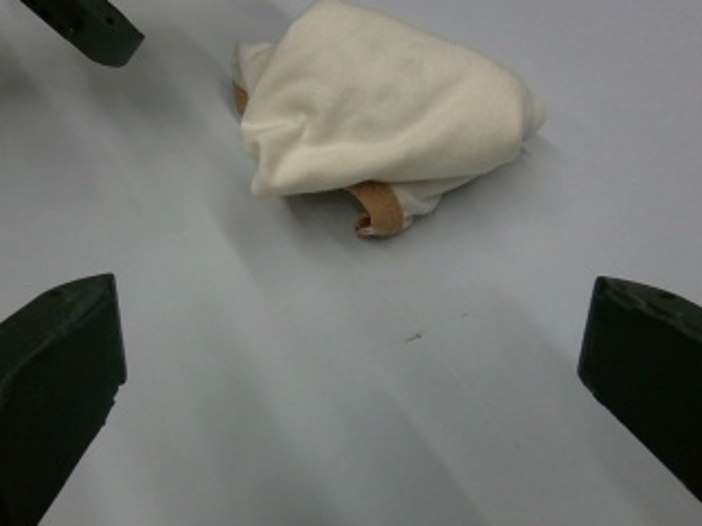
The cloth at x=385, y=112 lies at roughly 16 centimetres from the camera.
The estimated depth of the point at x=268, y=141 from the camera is 16 centimetres.
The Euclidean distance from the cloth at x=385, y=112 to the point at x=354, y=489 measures 12 centimetres.
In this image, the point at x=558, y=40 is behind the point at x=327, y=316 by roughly 10 centimetres.
